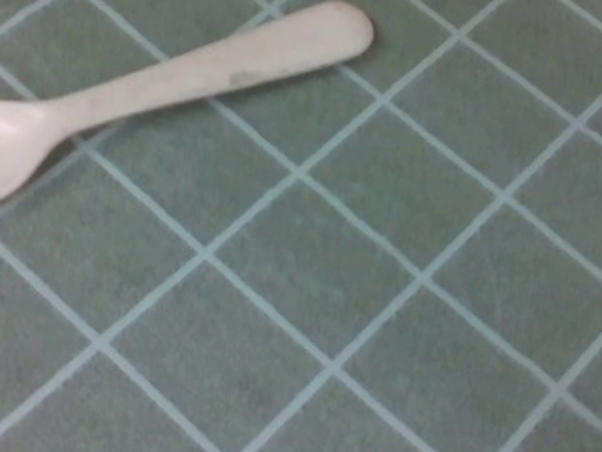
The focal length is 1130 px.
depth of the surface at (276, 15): 0.359 m
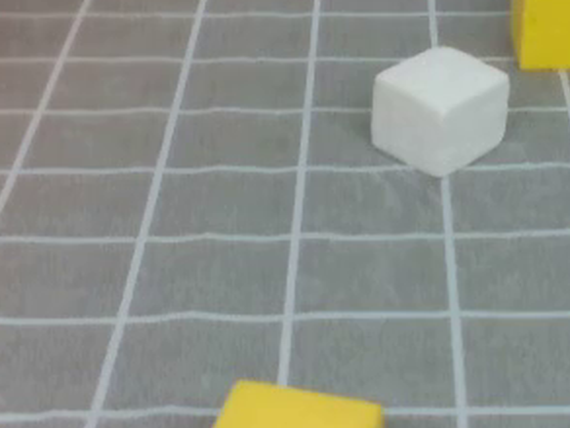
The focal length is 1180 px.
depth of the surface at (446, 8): 0.492 m
